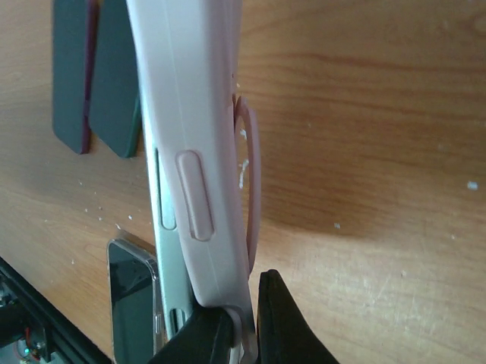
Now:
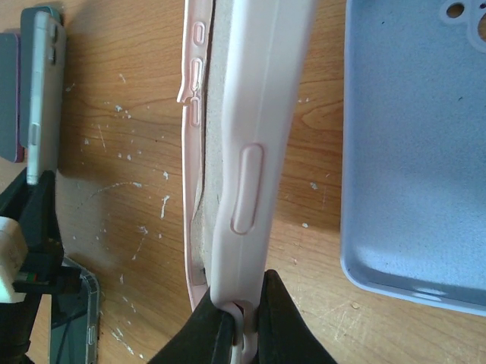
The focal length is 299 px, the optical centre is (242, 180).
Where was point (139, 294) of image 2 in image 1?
hidden
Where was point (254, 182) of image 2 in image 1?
moved
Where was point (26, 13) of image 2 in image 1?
out of view
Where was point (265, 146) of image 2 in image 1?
moved
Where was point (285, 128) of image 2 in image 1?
moved
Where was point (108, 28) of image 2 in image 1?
out of view
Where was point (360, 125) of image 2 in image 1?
out of view
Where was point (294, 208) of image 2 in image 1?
[452, 163]
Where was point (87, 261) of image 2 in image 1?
[147, 242]
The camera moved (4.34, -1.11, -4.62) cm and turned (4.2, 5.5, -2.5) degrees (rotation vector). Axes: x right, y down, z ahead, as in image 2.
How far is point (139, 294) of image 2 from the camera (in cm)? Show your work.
Match in image 1: hidden, so can't triangulate
Estimated depth ≈ 25.3 cm
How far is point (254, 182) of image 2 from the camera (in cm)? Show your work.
Match in image 1: it moved, so can't triangulate
Estimated depth ≈ 5.3 cm
